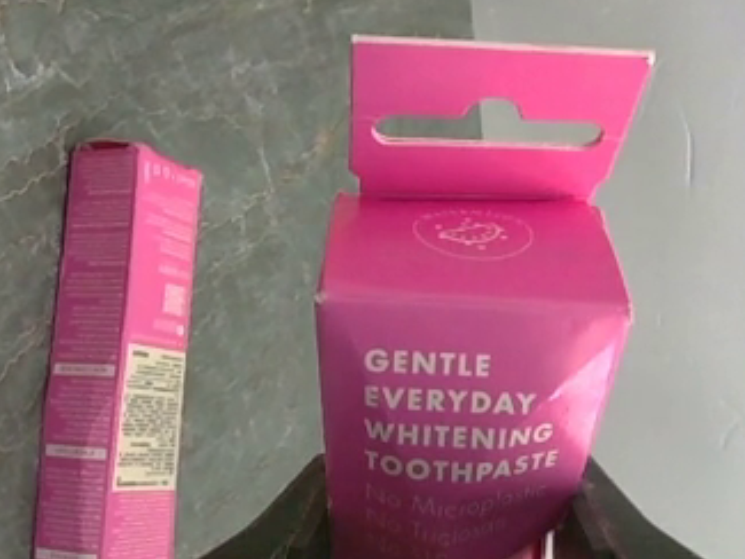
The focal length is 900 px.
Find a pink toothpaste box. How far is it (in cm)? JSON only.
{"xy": [120, 335], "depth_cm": 32.4}
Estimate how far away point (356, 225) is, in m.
0.115
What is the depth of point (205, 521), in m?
0.419
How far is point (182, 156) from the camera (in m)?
0.402
